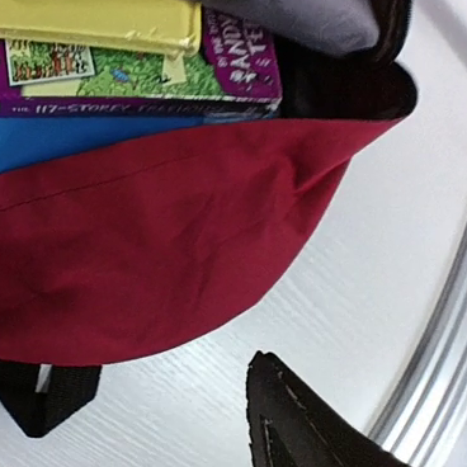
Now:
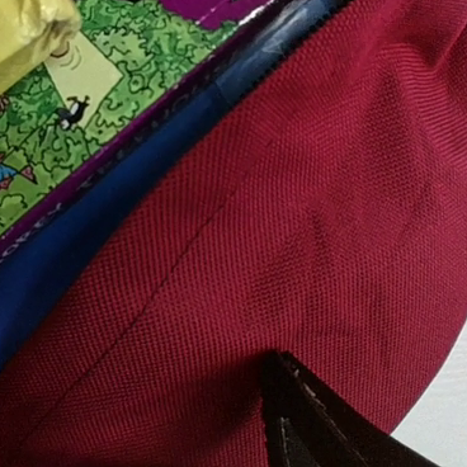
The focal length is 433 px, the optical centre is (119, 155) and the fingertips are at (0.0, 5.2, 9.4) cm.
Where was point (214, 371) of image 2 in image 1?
[132, 225]
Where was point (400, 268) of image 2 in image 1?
[230, 247]
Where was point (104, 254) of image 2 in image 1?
[134, 141]
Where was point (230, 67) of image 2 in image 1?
[217, 113]
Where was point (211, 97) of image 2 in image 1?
[202, 121]
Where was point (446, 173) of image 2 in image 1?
[274, 224]
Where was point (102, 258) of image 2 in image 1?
[131, 142]
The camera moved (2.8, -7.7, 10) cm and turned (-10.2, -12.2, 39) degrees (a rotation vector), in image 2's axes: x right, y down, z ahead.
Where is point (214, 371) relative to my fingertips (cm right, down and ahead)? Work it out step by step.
In image 1: (132, 225)
Lens distortion: too large to triangulate
Estimated depth ≈ 9.1 cm
Right of the camera ≈ 2.2 cm
Down from the camera ≈ 5.0 cm
From the fingertips = (right, down, depth) - fingertips = (2.2, 5.0, 9.1) - (0.0, 5.2, 9.4) = (2.2, -0.2, -0.3) cm
Would the fingertips close on that exact spot? maybe
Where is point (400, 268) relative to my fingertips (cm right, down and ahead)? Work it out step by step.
In image 1: (230, 247)
Lens distortion: too large to triangulate
Estimated depth ≈ 9.4 cm
Right of the camera ≈ 7.3 cm
Down from the camera ≈ 3.0 cm
From the fingertips = (right, down, depth) - fingertips = (7.3, 3.0, 9.4) - (0.0, 5.2, 9.4) = (7.3, -2.2, 0.0) cm
Would the fingertips close on that exact spot? no
